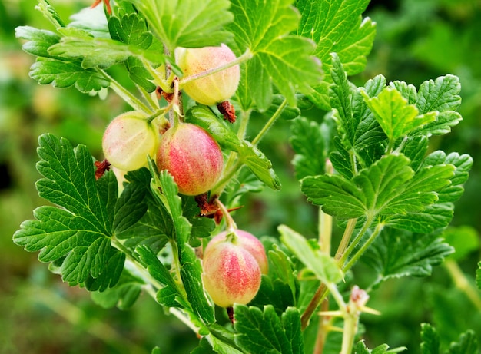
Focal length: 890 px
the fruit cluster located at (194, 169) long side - 6.8 cm
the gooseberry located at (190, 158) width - 1.9 cm
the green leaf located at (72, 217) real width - 4.4 cm
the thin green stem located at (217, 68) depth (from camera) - 22.0 cm
